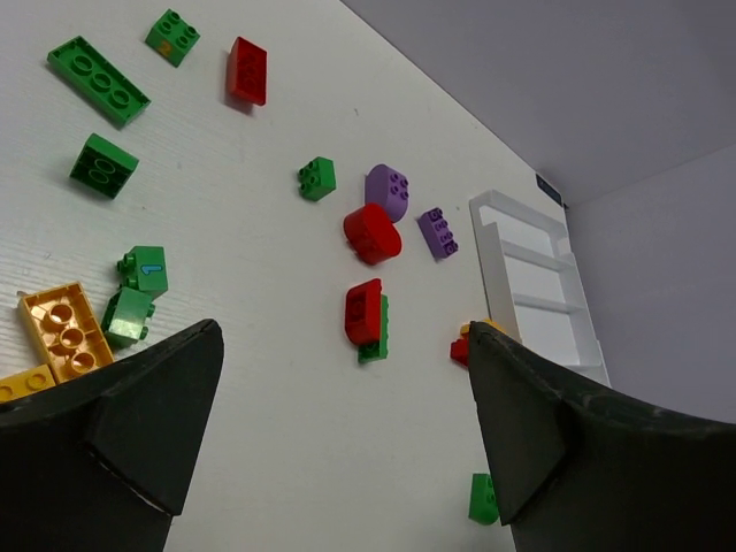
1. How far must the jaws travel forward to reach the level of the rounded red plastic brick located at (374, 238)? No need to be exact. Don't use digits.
Twenty-five centimetres.
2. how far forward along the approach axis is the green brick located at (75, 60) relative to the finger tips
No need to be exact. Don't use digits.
Twenty-five centimetres.
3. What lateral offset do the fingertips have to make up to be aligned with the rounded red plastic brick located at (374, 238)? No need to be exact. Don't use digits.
Right by two centimetres.
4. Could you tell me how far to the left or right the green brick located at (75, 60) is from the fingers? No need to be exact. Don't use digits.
Left by twenty-one centimetres.
